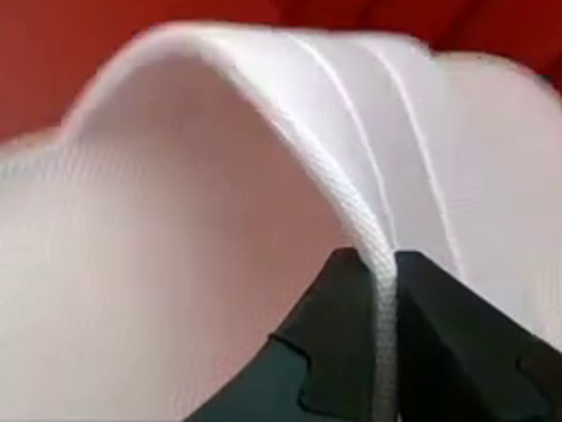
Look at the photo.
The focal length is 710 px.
Operator: Q: distance between pixel (348, 178) and pixel (239, 322)? [mm] Digits only.
Robot: 71
Operator: how far away is pixel (405, 370) from the camera in this shot
[mm] Digits only.
Robot: 91
Operator: the depth at pixel (123, 309)? [mm] Digits only.
Robot: 172
